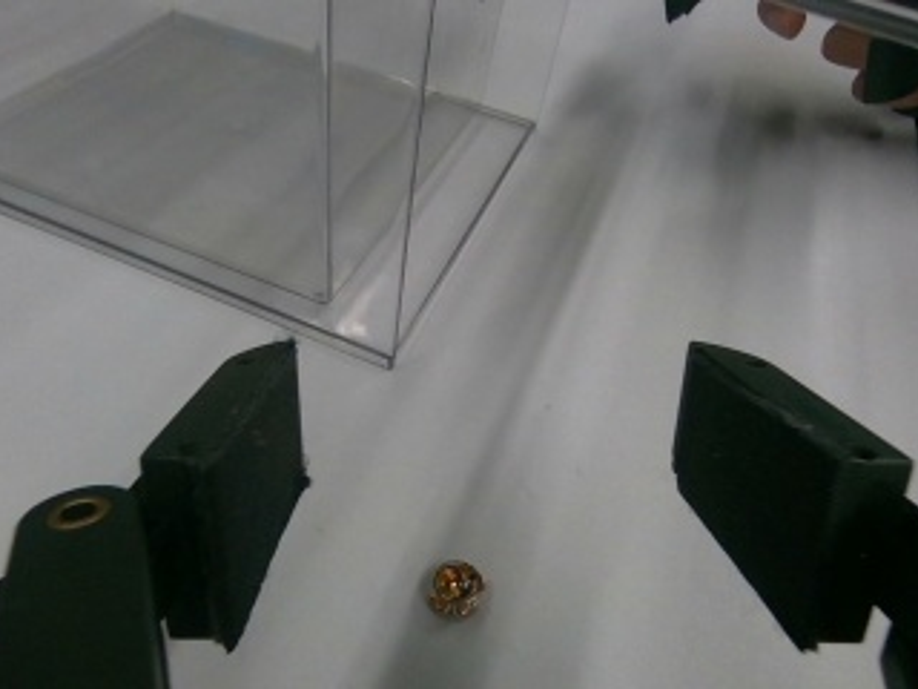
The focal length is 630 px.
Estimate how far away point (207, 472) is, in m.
0.064
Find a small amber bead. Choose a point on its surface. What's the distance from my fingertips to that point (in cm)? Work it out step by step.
Where the fingertips would meet: pixel (489, 386), depth ≈ 11.4 cm
Small amber bead: pixel (454, 589), depth ≈ 14.1 cm
Forward = object depth − fingertip depth = 14.1 − 11.4 = 2.7 cm
Right of the fingertips ≈ -0.5 cm
Down from the fingertips ≈ 4.8 cm
Straight-line distance = √(forward² + right² + down²) = √(2.7² + (-0.5)² + 4.8²) = 5.5 cm
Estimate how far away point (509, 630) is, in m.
0.143
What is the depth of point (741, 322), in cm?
21.8
